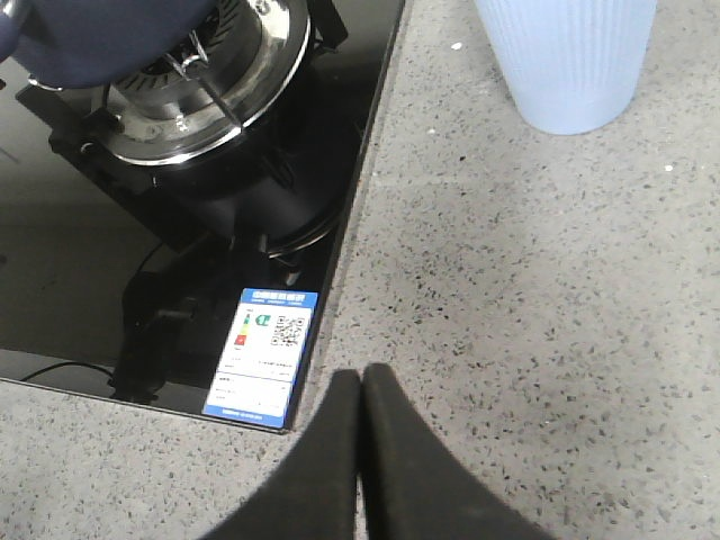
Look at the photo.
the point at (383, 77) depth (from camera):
34.1cm
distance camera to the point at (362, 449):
9.2cm
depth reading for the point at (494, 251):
26.0cm
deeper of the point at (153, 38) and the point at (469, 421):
The point at (153, 38)
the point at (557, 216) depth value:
25.6cm
